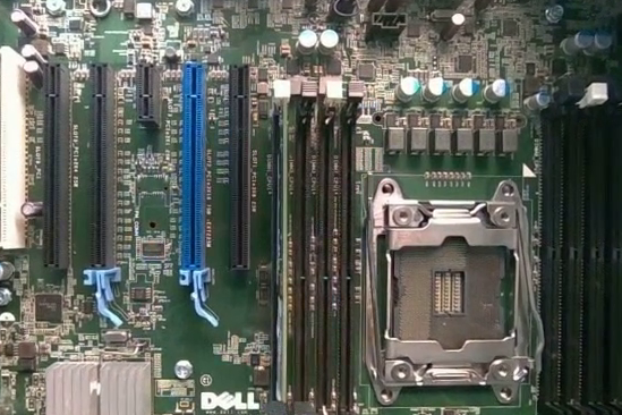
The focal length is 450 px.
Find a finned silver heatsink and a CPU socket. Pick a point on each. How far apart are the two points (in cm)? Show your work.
Finned silver heatsink: pixel (99, 401), depth ≈ 19.6 cm
CPU socket: pixel (448, 284), depth ≈ 20.4 cm
Offset across the image ≈ 16.5 cm
Depth offset = 20.4 - 19.6 = 0.8 cm
Straight-line distance = sqrt(offset across the image^2 + depth offset^2) = sqrt(16.5^2 + 0.8^2) = 16.5 cm
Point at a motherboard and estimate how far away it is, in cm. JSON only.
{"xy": [334, 192], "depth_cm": 20.3}
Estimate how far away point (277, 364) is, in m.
0.20
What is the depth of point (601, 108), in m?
0.19
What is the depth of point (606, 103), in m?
0.19
